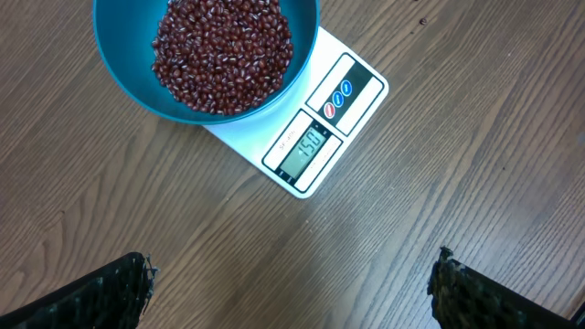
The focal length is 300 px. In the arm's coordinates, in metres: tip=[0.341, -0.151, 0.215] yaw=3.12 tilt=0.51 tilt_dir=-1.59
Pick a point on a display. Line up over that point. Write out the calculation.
Display: pixel (309, 144)
Spot straight below the gripper: (293, 208)
Offset right in the picture: about 0.016 m
Offset up in the picture: about 0.065 m
Picture right, in the arm's axes = (cos(yaw), sin(yaw)) = (cos(3.12), sin(3.12)) = (-1.000, 0.022)
Picture up, in the arm's axes = (-sin(yaw), cos(yaw)) = (-0.022, -1.000)
Move = offset right * picture right + offset up * picture up = 0.016 * (-1.000, 0.022) + 0.065 * (-0.022, -1.000) = (-0.017, -0.065) m
Target = tip + move = (0.341, -0.151) + (-0.017, -0.065) = (0.324, -0.216) m
Distance to move = sqrt((-0.017)^2 + (-0.065)^2) = 0.067 m
Lined up before the move (within 0.02 m)? 0.067 >= 0.02, so no
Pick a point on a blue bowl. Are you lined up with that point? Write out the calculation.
Blue bowl: pixel (126, 18)
Spot straight below the gripper: (293, 208)
Offset right in the picture: about -0.141 m
Offset up in the picture: about 0.163 m
Picture right, in the arm's axes = (cos(yaw), sin(yaw)) = (cos(3.12), sin(3.12)) = (-1.000, 0.022)
Picture up, in the arm's axes = (-sin(yaw), cos(yaw)) = (-0.022, -1.000)
Move = offset right * picture right + offset up * picture up = -0.141 * (-1.000, 0.022) + 0.163 * (-0.022, -1.000) = (0.137, -0.166) m
Target = tip + move = (0.341, -0.151) + (0.137, -0.166) = (0.478, -0.317) m
Distance to move = sqrt(0.137^2 + (-0.166)^2) = 0.215 m
Lined up (within 0.02 m)? 0.215 >= 0.02, so no
